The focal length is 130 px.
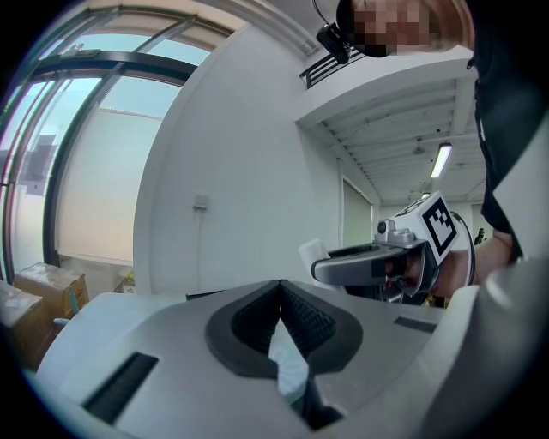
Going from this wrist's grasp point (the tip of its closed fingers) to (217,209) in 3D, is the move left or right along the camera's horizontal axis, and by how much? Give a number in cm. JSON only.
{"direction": "left", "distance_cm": 38.9}

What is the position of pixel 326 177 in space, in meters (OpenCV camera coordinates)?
(0.736, -0.584, 1.771)

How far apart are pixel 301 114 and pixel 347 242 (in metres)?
2.471

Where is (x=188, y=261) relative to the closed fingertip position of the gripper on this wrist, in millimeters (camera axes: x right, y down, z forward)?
(-531, 211, 559)

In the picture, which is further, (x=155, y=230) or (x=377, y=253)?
(x=155, y=230)

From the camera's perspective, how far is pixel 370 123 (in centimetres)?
139.6

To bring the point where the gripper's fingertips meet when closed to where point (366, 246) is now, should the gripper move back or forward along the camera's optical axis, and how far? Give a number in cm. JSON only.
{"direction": "forward", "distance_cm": 6.4}

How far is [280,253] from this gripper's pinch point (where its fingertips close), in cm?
107.1

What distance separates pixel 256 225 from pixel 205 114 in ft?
3.068

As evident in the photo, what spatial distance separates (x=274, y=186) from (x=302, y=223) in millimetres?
499

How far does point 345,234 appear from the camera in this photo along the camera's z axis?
2420 mm

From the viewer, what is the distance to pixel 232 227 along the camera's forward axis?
869 mm

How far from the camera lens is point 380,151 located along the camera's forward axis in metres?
1.915

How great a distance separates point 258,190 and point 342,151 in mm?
2010

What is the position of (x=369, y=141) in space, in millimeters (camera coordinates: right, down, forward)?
(1603, -1323, 1746)

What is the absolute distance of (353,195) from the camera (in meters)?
2.935

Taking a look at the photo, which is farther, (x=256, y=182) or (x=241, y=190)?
(x=256, y=182)

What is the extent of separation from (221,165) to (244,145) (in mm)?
273

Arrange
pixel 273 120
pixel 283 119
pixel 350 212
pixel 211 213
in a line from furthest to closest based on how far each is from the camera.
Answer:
pixel 350 212, pixel 283 119, pixel 273 120, pixel 211 213

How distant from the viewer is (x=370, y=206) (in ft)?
13.916

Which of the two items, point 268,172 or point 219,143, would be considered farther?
point 268,172

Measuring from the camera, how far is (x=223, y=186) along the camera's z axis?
0.833m

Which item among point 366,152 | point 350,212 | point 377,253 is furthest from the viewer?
point 350,212

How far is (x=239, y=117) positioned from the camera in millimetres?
906

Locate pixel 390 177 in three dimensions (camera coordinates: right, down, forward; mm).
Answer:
(3048, -1088, 2690)

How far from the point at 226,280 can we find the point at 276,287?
87.9 centimetres

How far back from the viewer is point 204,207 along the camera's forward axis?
2.436ft
